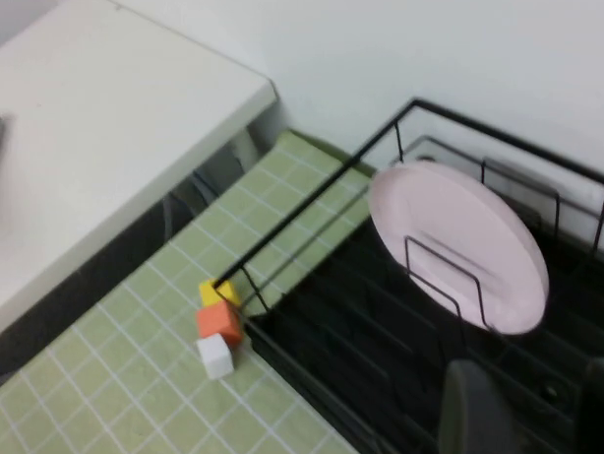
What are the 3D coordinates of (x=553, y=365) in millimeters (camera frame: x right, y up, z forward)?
(219, -121, 524)

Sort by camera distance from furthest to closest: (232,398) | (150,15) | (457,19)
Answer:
(150,15), (232,398), (457,19)

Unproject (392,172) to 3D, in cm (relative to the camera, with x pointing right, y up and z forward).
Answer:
(8.5, 5.1, 56.2)

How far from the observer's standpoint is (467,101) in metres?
0.578

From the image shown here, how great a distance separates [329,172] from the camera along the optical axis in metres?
0.744

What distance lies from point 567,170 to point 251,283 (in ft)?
1.088

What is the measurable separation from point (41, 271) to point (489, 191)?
0.590 m

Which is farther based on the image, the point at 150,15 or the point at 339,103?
the point at 150,15

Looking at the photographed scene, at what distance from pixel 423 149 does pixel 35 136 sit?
65.3 centimetres

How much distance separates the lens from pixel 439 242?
0.571 meters

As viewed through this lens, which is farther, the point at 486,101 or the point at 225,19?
the point at 225,19

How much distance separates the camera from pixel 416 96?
2.072ft

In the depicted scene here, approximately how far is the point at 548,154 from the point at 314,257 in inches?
10.58

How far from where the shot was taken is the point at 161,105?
93.4 centimetres

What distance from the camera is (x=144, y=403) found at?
0.635 meters

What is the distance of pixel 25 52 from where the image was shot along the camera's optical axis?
1.173 meters

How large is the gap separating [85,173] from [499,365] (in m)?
0.641

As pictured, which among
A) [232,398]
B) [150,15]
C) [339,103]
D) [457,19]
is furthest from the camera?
[150,15]

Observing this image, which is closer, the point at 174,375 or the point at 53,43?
the point at 174,375

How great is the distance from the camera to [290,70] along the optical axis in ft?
2.654

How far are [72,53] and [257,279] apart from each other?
680 millimetres

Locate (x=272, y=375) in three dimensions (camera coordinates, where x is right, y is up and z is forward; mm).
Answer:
(-30, -153, 609)

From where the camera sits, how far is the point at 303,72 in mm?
787
